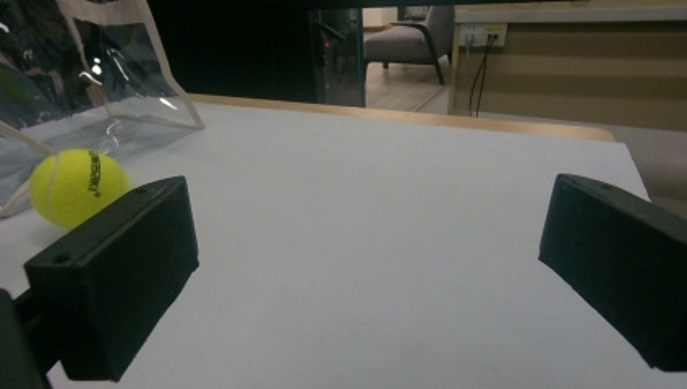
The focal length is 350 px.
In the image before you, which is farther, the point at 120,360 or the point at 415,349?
the point at 415,349

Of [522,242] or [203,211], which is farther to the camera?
[203,211]

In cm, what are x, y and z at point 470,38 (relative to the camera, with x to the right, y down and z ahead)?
(51.4, -62.8, 141.0)

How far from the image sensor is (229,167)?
383 millimetres

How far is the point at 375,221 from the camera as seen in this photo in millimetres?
278

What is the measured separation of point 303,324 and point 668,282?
6.65 inches

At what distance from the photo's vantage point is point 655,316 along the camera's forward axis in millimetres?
62

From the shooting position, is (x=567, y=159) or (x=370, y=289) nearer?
(x=370, y=289)

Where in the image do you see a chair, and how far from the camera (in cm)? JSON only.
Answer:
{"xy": [405, 41], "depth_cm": 296.4}

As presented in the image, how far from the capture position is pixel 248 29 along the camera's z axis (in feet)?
4.239

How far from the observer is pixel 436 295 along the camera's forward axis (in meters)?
0.205

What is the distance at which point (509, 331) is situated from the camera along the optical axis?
0.184 metres

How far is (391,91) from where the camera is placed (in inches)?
119.90

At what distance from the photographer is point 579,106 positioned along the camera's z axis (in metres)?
1.361

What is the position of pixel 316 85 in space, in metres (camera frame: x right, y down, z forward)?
(-0.117, -0.488, 1.576)

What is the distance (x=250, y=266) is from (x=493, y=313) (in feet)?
0.512

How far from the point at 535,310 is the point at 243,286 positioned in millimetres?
174

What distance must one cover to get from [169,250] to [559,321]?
196 mm
